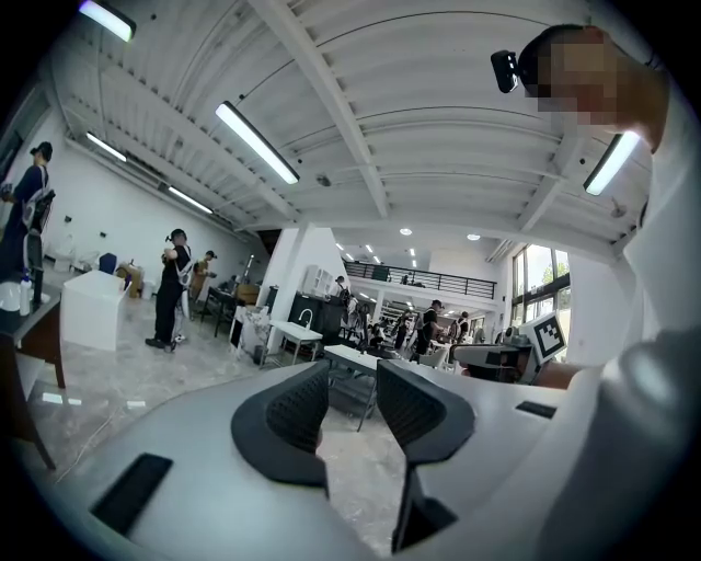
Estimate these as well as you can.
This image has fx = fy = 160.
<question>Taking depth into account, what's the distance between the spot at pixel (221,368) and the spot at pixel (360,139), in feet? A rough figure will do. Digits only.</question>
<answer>11</answer>
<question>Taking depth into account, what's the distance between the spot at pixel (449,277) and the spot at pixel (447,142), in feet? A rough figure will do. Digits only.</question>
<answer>22</answer>
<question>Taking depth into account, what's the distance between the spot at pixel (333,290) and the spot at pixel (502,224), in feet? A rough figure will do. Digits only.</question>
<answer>15</answer>
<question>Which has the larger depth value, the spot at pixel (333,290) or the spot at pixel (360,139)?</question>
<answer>spot at pixel (333,290)</answer>
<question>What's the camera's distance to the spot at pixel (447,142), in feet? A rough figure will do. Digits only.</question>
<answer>4</answer>
